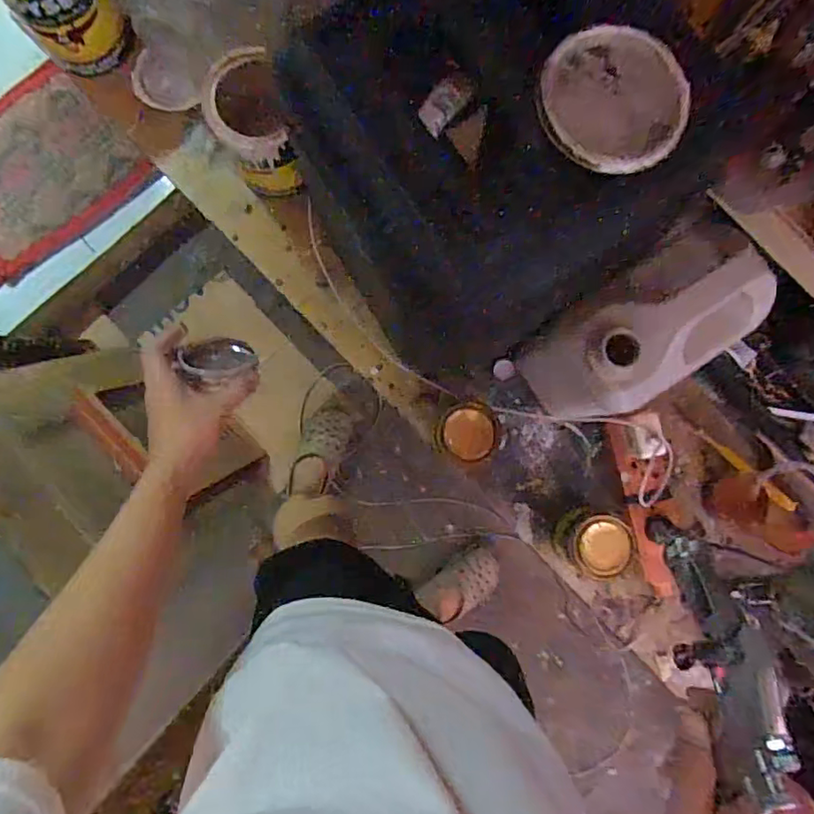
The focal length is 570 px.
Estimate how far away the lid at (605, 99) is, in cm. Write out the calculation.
Opposite edges: (539, 99), (691, 99)
Physical size ≈ 9.6 cm
Size in pixels = 691 - 539 = 152 px
Depth = focal length * physical size / size in pixels = 570 * 9.6 / 152 = 36.0 cm
